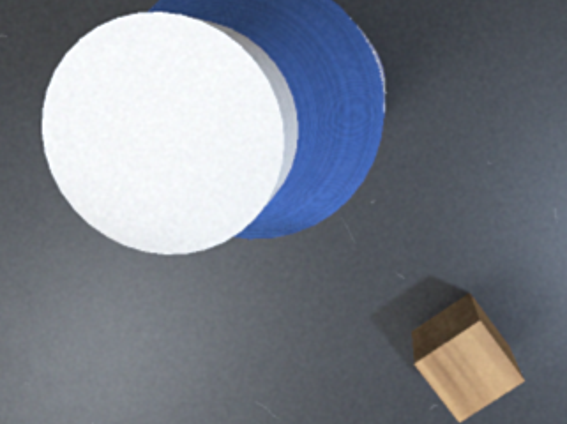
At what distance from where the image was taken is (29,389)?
29.4cm

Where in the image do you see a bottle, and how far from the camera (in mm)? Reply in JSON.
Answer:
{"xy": [216, 115], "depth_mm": 81}

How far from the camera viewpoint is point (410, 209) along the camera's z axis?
250 millimetres

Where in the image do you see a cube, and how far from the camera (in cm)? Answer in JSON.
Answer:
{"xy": [465, 357], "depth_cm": 23.0}

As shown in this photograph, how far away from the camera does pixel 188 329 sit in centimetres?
27.6

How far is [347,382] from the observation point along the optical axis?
27.1 centimetres

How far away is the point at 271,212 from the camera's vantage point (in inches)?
4.49

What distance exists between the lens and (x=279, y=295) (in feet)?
0.88
